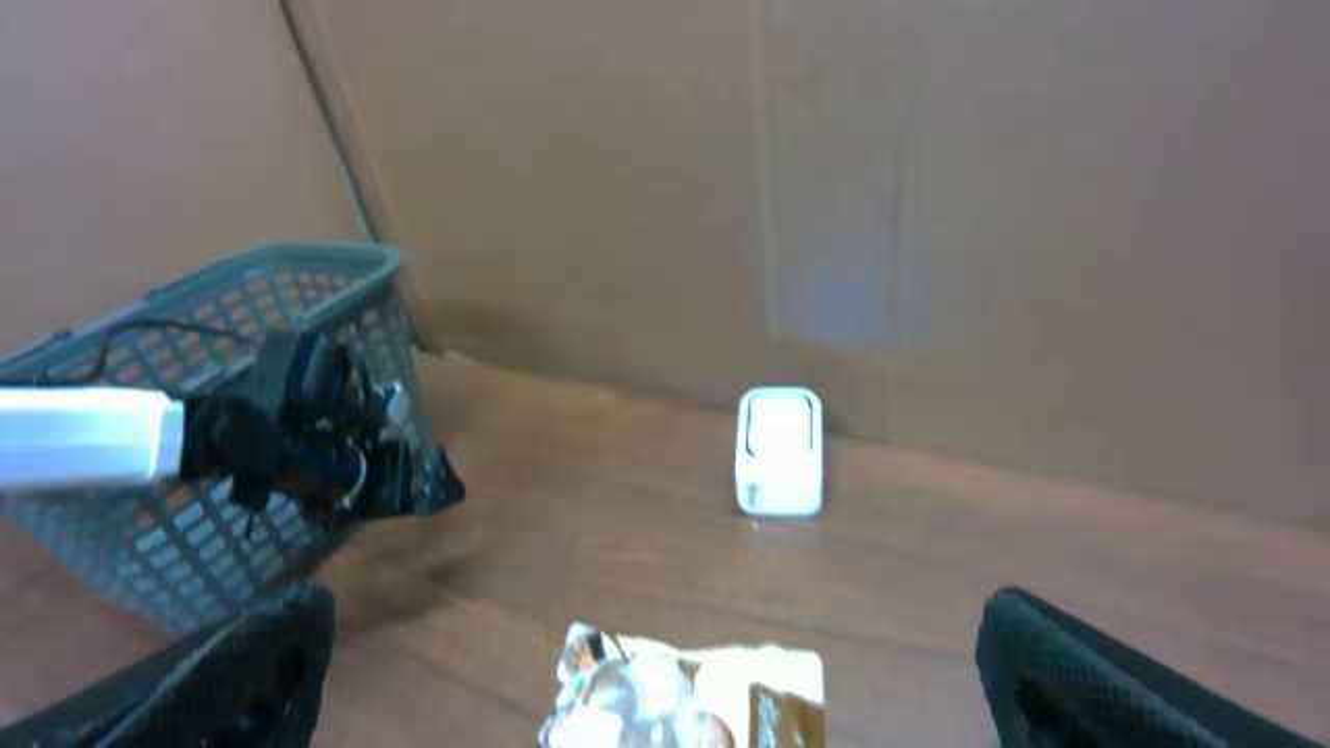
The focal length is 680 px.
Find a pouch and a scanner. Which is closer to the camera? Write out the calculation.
Pouch: at (686, 697), depth ≈ 55.2 cm
Scanner: at (780, 451), depth ≈ 72.2 cm
Depths: 55.2 < 72.2
Closer to the camera: pouch
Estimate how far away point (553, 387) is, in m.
1.029
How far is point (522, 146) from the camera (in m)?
0.865
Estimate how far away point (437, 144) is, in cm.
94.9
